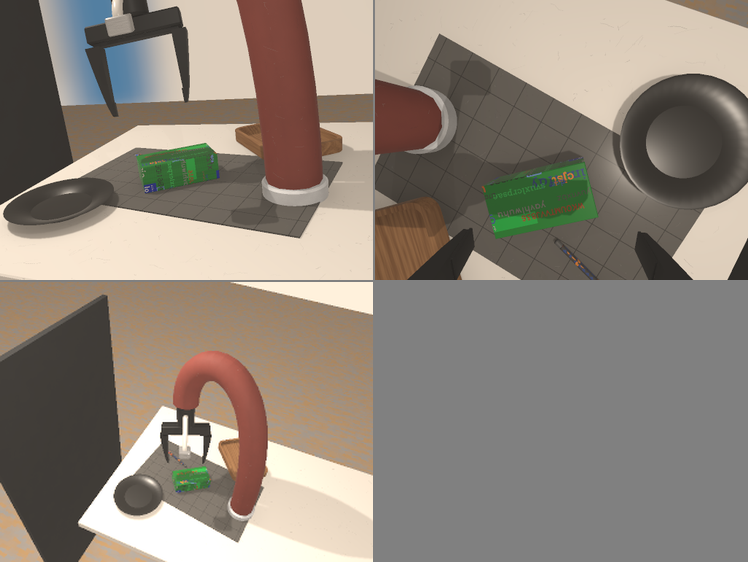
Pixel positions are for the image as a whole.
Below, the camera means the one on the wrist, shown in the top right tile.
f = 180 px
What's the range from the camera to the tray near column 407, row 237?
It's roughly 260 millimeters from the lens.
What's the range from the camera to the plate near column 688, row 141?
It's roughly 224 millimeters from the lens.
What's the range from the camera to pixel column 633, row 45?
It's roughly 230 millimeters from the lens.
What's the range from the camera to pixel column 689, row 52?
It's roughly 226 millimeters from the lens.
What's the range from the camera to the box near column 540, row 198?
It's roughly 201 millimeters from the lens.
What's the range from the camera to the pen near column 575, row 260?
It's roughly 239 millimeters from the lens.
